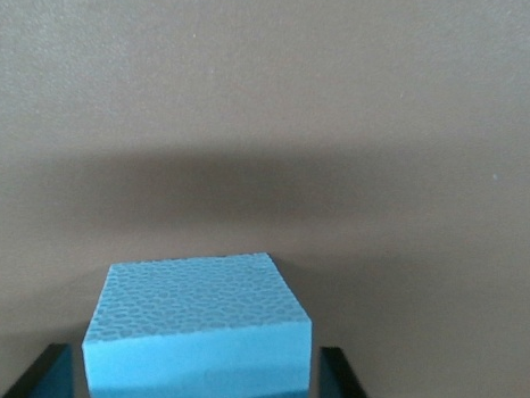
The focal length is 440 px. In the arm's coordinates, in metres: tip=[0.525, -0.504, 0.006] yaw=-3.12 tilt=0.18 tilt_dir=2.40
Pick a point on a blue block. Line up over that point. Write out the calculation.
Blue block: at (197, 366)
Going straight down, the gripper lands at: (196, 356)
Gap right in the image ≈ -0.002 m
Gap up in the image ≈ 0.024 m, after correcting for the viewing angle (in raw pixels, the point is below the landing spot)
Image right, in the arm's axes = (cos(yaw), sin(yaw)) = (cos(-3.12), sin(-3.12)) = (-1.000, -0.022)
Image up, in the arm's axes = (-sin(yaw), cos(yaw)) = (0.022, -1.000)
Move = gap right × image right + gap up × image up = -0.002 × (-1.000, -0.022) + 0.024 × (0.022, -1.000) = (0.003, -0.024) m
Goal = tip + move = (0.525, -0.504) + (0.003, -0.024) = (0.528, -0.528) m
Length of the move = √(0.003² + (-0.024)²) = 0.024 m
Lined up before moving (within 0.02 m)? 0.024 ≥ 0.02, so no
